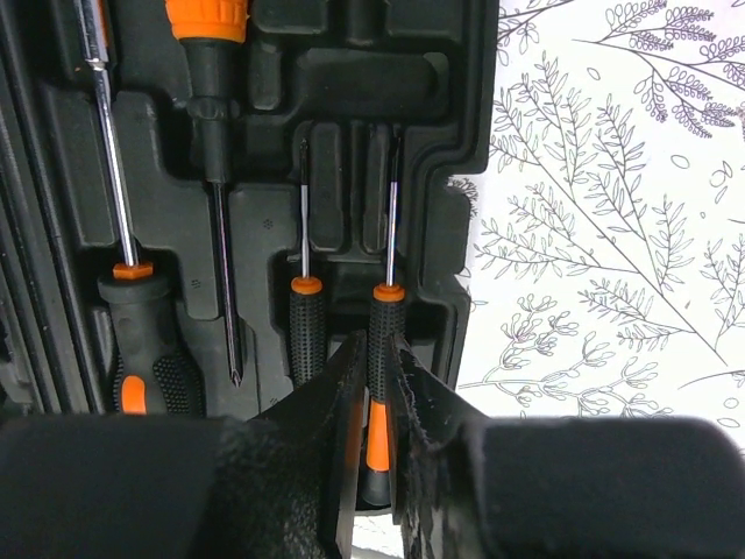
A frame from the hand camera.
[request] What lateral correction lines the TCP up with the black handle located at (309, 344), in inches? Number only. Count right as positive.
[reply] -1
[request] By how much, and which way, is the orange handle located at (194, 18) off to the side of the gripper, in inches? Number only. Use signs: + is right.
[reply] -2
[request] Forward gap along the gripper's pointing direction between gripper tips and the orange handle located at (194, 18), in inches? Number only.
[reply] 2
